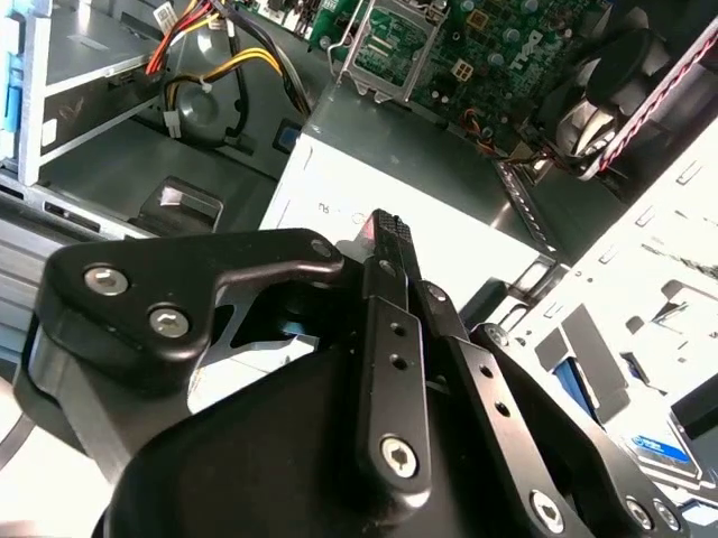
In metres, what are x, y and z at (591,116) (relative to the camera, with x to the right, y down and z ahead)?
(0.118, -0.076, 0.222)

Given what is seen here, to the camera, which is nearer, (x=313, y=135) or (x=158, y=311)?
(x=158, y=311)

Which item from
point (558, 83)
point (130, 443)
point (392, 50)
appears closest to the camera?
point (130, 443)

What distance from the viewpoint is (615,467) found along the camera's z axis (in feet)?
0.280

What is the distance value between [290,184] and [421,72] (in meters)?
0.150

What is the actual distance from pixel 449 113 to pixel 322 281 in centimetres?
23.9

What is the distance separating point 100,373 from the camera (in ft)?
0.228

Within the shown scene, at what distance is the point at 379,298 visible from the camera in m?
0.102

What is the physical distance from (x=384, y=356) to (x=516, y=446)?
27mm

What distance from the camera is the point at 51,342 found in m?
0.070

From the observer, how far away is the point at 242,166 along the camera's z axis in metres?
0.352

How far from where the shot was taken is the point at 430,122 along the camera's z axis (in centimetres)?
31.4

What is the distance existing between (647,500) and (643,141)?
157mm

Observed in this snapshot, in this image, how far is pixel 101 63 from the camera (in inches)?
9.41

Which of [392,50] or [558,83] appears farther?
[392,50]

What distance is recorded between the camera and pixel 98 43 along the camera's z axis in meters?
0.257

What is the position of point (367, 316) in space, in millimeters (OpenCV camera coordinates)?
(2, 11, 96)

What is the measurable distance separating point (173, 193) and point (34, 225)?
70 millimetres

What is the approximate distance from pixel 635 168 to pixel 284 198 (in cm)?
15.6

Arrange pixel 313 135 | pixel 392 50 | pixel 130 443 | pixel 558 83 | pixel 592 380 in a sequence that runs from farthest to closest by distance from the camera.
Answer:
pixel 592 380
pixel 392 50
pixel 558 83
pixel 313 135
pixel 130 443

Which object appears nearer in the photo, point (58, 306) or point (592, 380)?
point (58, 306)

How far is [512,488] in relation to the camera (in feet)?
0.219

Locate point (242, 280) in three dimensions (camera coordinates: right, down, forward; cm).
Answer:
(-2.4, 0.3, 9.3)
